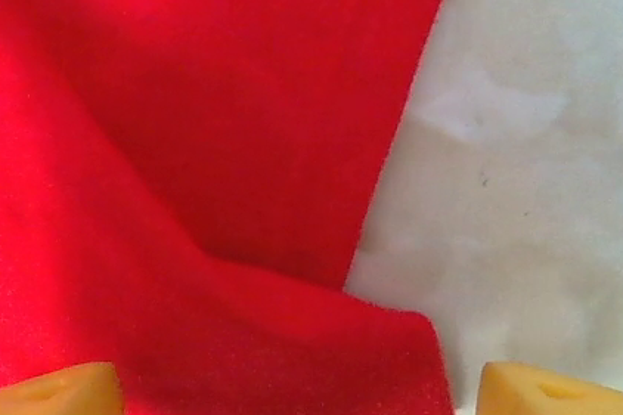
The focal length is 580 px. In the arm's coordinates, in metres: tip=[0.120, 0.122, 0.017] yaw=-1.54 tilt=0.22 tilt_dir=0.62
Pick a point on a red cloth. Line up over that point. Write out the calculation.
Red cloth: pixel (124, 39)
Where the gripper would land: (305, 367)
Offset right in the picture ≈ -0.027 m
Offset up in the picture ≈ 0.055 m
Picture right, in the arm's axes = (cos(yaw), sin(yaw)) = (cos(-1.54), sin(-1.54)) = (0.031, -1.000)
Picture up, in the arm's axes = (-sin(yaw), cos(yaw)) = (1.000, 0.031)
Move = offset right · picture right + offset up · picture up = -0.027 · (0.031, -1.000) + 0.055 · (1.000, 0.031) = (0.054, 0.029) m
Target = tip + move = (0.120, 0.122) + (0.054, 0.029) = (0.174, 0.151) m
Length of the move = √(0.054² + 0.029²) = 0.061 m
Lined up already (within 0.02 m)? 0.061 ≥ 0.02, so no
